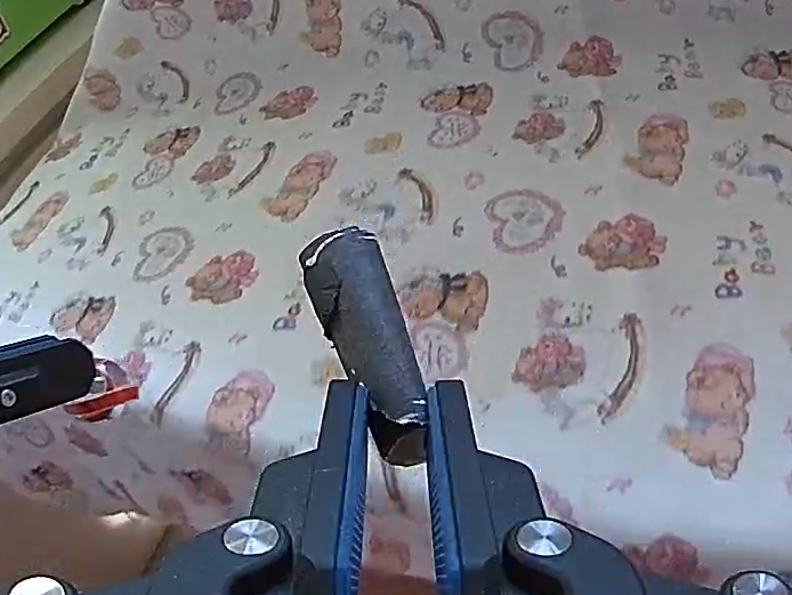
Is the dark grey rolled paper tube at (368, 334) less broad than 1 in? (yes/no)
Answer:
yes
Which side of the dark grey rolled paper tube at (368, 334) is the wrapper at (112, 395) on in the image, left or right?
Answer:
left
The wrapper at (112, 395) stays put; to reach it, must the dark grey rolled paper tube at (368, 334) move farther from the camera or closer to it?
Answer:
farther
